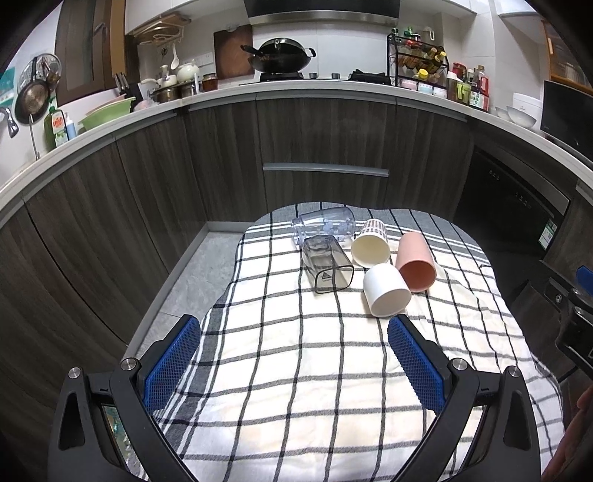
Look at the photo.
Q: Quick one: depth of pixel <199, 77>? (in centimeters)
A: 107.3
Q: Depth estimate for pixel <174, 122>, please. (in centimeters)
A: 83.5
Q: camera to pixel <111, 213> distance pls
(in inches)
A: 23.4
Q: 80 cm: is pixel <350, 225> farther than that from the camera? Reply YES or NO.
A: NO
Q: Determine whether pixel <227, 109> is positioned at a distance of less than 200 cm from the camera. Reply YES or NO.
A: YES
